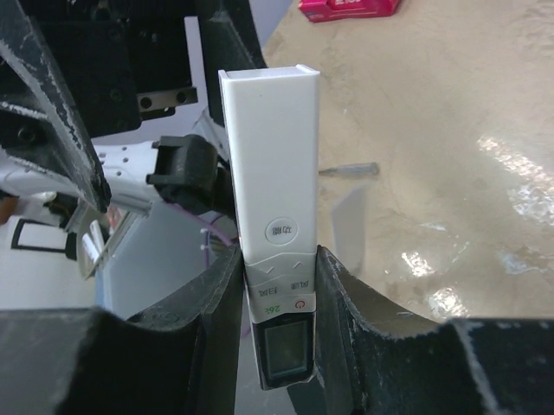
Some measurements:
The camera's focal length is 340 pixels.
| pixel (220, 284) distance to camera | 3.9 inches |
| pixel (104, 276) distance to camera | 34.3 inches |
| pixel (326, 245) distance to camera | 15.6 inches |
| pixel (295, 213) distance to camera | 4.7 inches |
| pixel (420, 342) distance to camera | 1.7 inches |
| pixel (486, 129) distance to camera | 11.9 inches |
